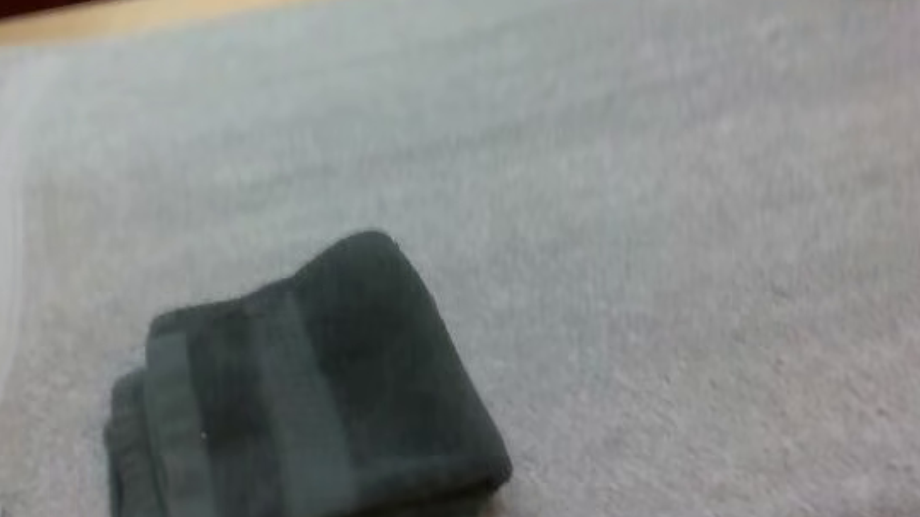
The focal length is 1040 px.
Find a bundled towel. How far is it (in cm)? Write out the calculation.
Pixel: (309, 458)
Edge pixels: (114, 478), (473, 388)
Apparent span = sqrt((473 - 114)^2 + (478 - 388)^2) = 370 px
True span ≈ 15.3 cm
Depth = focal length * true span / apparent span = 1040 * 15.3 / 370 = 43.0 cm
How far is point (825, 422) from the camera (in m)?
0.414
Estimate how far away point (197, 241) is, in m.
0.523
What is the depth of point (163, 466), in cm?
42.6
